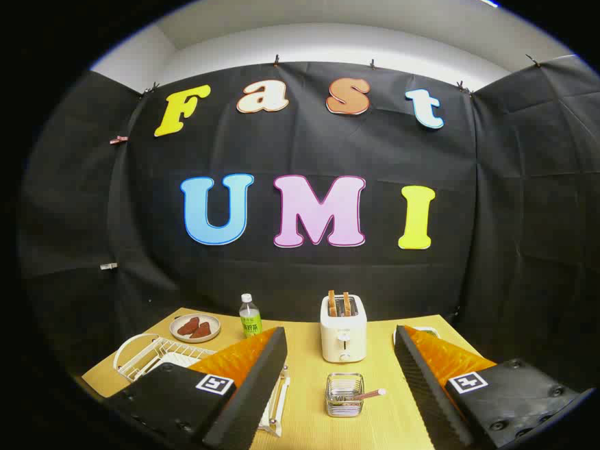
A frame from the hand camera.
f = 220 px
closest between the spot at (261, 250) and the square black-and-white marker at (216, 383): square black-and-white marker at (216, 383)
